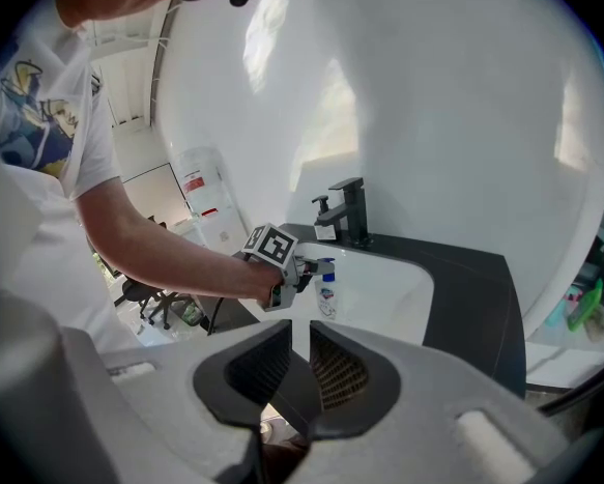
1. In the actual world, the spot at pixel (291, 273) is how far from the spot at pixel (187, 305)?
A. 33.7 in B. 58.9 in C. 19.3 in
B
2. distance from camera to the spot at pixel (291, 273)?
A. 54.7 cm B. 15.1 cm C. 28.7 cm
C
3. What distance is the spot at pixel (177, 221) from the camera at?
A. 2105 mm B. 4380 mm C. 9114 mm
A
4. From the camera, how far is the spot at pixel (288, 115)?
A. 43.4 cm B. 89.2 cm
A
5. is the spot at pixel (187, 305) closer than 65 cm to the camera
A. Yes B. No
B
